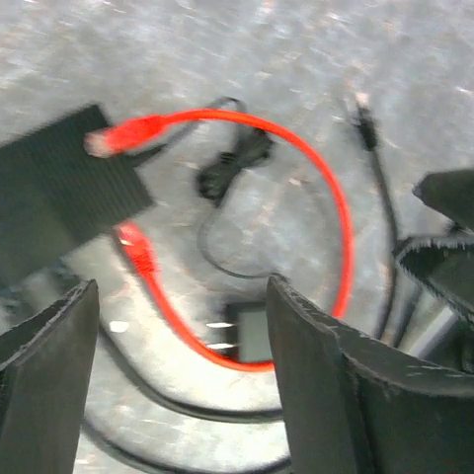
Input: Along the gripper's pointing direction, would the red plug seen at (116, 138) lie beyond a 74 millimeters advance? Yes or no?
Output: yes
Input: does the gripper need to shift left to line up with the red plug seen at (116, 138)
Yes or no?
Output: yes
